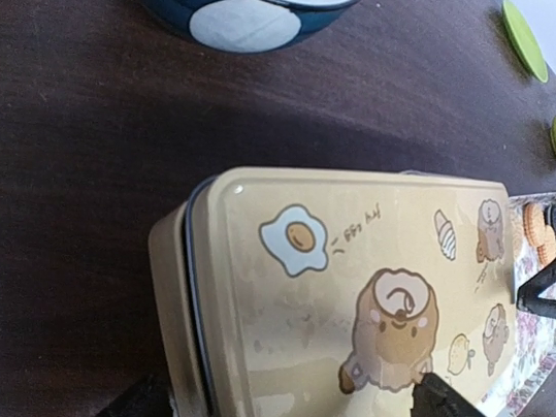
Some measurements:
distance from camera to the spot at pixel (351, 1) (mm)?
120mm
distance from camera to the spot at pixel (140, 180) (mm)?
134mm
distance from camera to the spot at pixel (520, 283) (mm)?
279mm
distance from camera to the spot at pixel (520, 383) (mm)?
270mm
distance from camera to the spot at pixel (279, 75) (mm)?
175mm
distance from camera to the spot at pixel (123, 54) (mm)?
136mm
